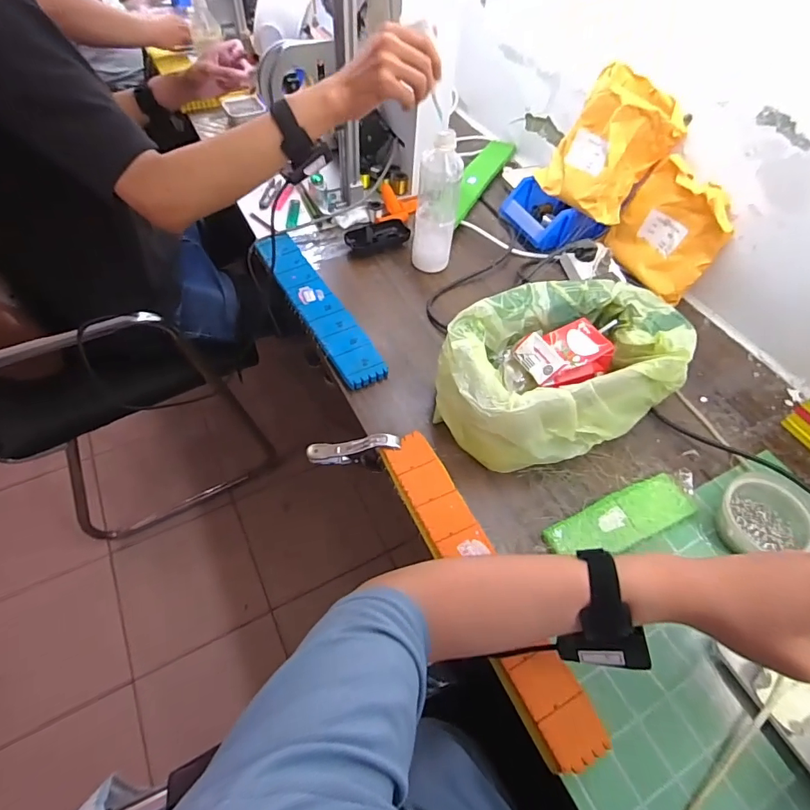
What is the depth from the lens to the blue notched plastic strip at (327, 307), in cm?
71.3
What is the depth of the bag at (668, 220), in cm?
73.1
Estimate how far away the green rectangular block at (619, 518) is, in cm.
52.6
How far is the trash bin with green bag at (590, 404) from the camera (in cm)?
57.8
